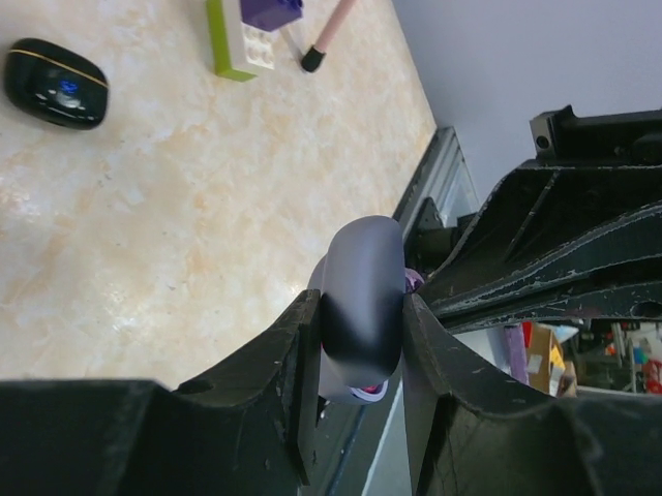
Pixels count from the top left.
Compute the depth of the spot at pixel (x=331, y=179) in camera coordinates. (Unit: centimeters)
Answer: roughly 51 cm
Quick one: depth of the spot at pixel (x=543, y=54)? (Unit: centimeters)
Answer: roughly 70 cm
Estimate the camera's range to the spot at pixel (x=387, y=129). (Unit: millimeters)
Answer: roughly 639 mm
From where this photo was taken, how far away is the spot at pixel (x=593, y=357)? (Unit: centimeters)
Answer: roughly 450 cm
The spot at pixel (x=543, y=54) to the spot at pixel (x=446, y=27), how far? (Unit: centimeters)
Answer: roughly 16 cm
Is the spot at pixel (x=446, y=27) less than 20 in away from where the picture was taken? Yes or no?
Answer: no
